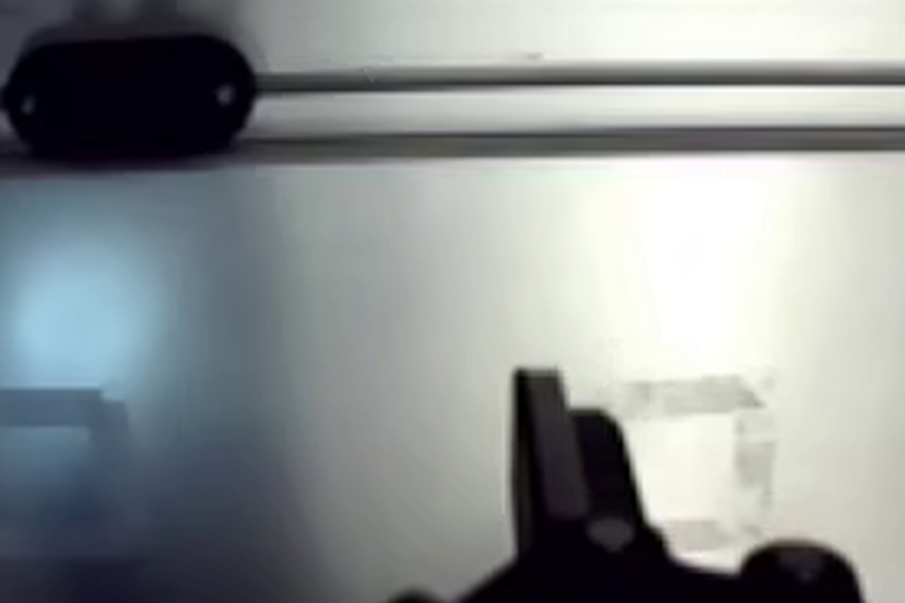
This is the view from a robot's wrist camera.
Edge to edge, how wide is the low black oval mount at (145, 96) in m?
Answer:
0.048 meters.
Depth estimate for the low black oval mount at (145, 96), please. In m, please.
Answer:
0.495 meters.
